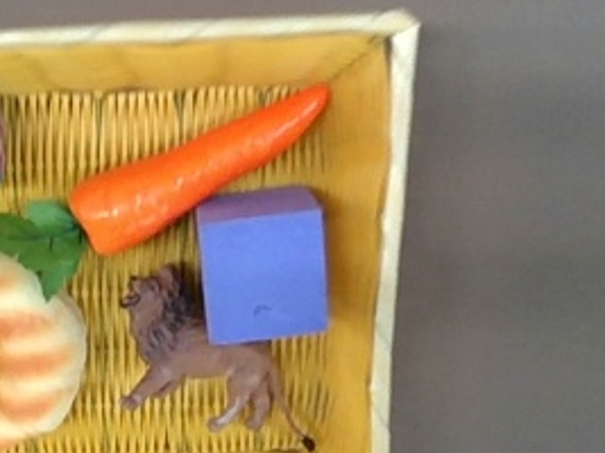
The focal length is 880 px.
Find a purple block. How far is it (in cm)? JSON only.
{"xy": [263, 252], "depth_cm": 41.9}
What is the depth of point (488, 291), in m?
0.49
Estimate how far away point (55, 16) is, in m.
0.45
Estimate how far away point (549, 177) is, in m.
0.47
